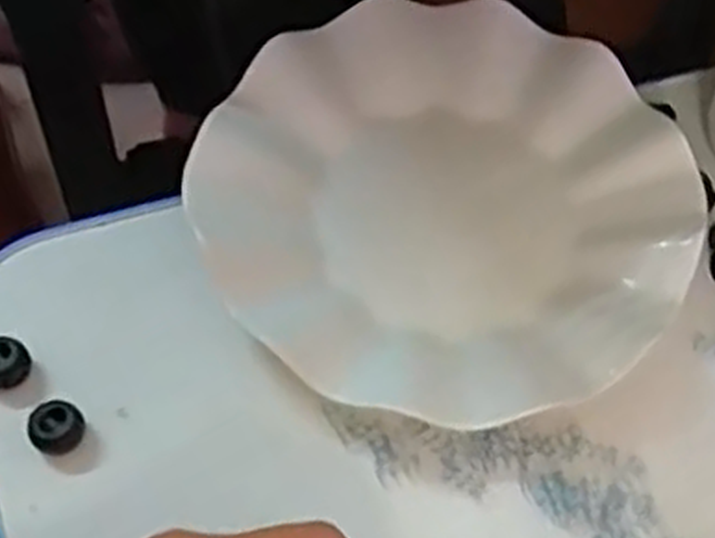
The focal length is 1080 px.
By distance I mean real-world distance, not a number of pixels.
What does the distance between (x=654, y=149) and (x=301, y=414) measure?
17.4 cm

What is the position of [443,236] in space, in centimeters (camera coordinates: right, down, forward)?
(3.4, -1.3, 42.4)

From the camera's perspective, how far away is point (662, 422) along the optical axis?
0.382m

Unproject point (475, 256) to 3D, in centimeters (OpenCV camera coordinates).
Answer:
(4.6, -0.5, 41.8)

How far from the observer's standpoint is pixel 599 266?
0.405 metres

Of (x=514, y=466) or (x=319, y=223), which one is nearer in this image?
(x=514, y=466)

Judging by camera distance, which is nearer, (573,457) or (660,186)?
(573,457)

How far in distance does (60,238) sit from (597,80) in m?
0.221

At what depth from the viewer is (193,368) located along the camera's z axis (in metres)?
0.380

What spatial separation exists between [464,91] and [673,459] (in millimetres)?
173

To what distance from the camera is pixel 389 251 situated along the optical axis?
41.8cm

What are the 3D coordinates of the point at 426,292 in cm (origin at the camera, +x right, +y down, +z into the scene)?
(2.7, 0.9, 40.9)

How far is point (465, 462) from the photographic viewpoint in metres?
0.372

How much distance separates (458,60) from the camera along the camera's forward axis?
0.452 metres

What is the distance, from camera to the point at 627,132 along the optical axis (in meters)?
0.430

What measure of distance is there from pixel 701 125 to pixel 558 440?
0.160 m

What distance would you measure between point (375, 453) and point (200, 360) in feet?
0.225

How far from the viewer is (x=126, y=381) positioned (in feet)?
1.250

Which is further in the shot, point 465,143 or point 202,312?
point 465,143

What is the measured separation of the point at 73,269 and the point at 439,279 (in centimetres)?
13.5

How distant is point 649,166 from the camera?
0.420 m
